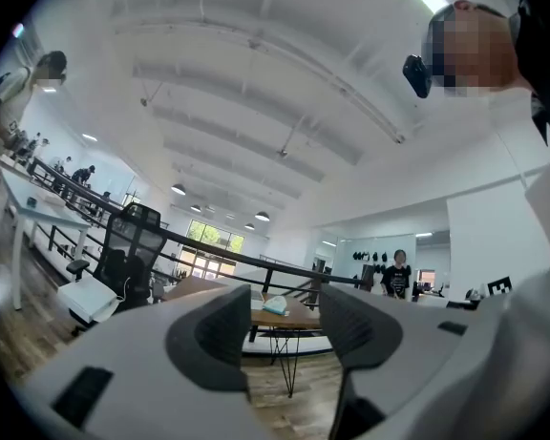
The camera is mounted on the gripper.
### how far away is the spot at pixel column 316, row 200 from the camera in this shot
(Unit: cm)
I'd say 433 cm.

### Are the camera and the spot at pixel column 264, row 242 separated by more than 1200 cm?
no

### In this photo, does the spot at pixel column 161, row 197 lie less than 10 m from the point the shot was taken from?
yes

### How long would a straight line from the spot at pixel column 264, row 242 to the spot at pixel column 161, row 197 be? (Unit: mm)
The distance is about 5612 mm.

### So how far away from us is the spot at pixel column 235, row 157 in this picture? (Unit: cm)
I'd say 453 cm.

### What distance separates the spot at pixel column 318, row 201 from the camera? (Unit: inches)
It's 166 in away.

